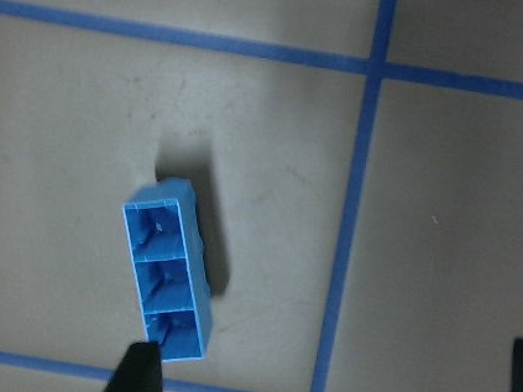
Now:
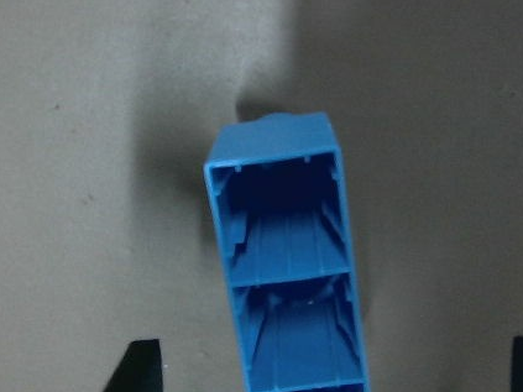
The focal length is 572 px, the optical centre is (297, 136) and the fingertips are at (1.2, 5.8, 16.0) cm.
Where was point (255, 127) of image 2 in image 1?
[156, 186]
